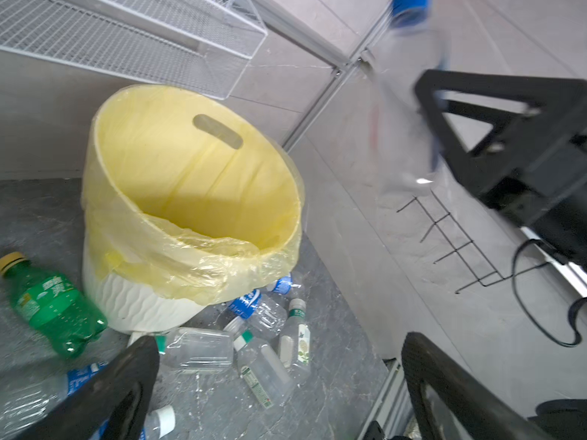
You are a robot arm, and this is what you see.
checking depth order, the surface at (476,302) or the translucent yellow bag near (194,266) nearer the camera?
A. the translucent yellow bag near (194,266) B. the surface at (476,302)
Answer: A
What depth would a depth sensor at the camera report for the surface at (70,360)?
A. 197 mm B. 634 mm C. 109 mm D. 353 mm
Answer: D
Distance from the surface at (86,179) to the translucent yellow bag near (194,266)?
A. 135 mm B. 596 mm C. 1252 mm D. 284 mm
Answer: A
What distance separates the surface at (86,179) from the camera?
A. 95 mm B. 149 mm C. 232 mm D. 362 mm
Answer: C
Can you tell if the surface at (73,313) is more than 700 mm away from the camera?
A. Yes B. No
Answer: B
